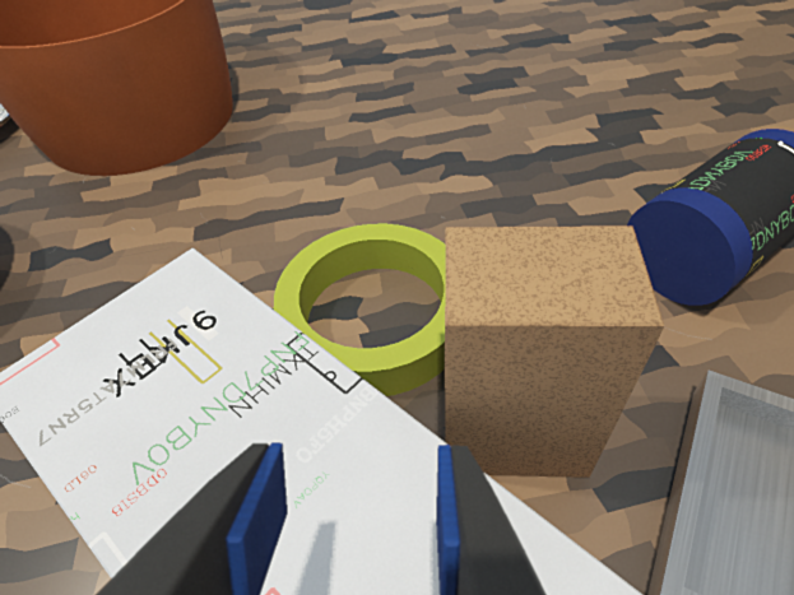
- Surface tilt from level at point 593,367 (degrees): 90 deg
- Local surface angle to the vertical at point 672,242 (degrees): 0 deg
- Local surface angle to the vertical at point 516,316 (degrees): 87 deg
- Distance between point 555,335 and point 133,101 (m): 0.33 meters
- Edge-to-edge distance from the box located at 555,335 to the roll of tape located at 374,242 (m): 0.01 meters
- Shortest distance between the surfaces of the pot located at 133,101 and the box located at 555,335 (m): 0.27 meters
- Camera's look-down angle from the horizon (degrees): 49 deg
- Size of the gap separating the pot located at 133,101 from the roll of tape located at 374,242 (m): 0.17 meters
